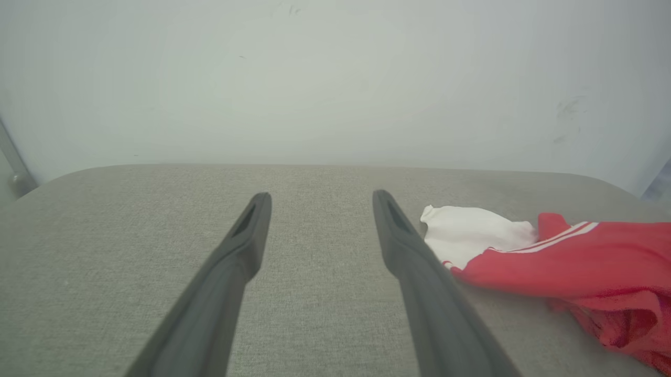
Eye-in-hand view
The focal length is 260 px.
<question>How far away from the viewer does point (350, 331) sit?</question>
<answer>8.0 inches</answer>
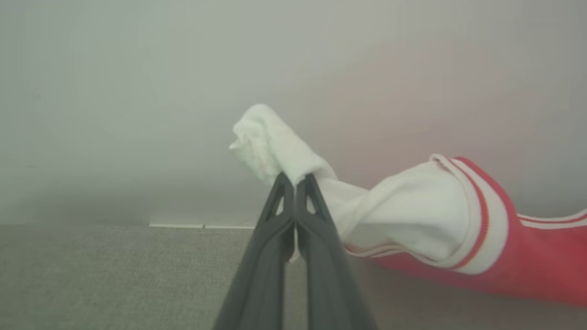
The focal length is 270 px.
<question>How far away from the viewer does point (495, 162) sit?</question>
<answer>14.8 inches</answer>
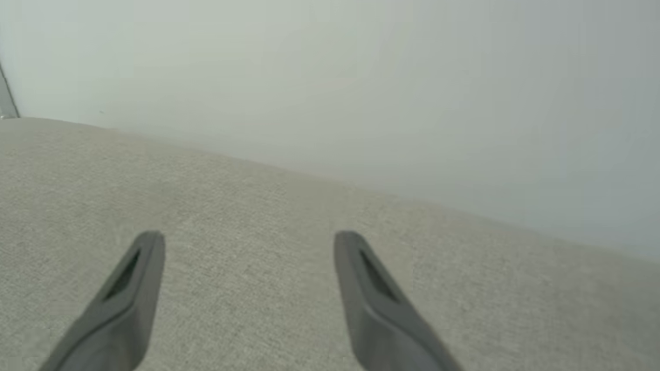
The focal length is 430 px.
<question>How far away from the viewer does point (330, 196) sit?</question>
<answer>14.5 inches</answer>
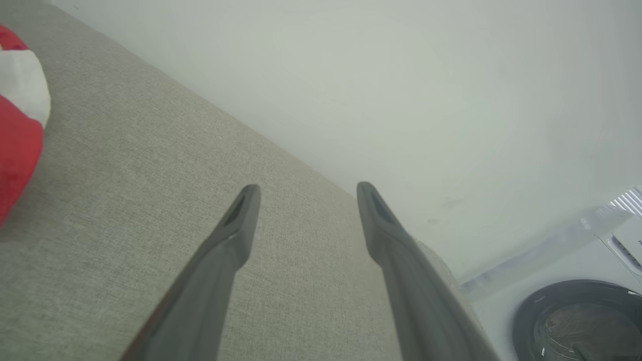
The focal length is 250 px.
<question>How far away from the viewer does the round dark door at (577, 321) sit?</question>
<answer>34.5 inches</answer>
